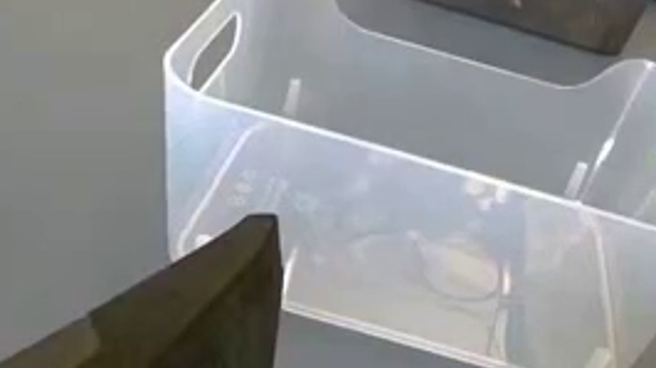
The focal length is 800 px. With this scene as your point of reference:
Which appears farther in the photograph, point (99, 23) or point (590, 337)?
point (99, 23)

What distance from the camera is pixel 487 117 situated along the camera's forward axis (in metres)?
0.39

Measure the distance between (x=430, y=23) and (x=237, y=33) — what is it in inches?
9.04

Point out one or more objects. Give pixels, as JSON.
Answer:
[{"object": "clear basket", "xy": [432, 213]}]

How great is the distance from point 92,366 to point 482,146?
13.56 inches

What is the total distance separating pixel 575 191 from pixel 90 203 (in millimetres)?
228

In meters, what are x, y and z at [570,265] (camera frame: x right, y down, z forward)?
(0.080, 0.027, 0.260)

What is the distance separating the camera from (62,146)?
358 mm

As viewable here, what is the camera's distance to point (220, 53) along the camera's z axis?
33.8 centimetres

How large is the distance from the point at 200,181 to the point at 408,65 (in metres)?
0.14

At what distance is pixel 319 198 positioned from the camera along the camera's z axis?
26.8 cm

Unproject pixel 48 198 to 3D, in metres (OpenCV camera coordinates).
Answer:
(-0.110, 0.005, 0.331)

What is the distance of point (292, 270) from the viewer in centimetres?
29.3

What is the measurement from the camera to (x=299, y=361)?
29.0 cm

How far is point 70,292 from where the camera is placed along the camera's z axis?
11.60 inches

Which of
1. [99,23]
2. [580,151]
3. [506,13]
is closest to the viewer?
[580,151]

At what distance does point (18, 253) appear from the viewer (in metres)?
0.31

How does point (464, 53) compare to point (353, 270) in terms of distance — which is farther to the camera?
point (464, 53)
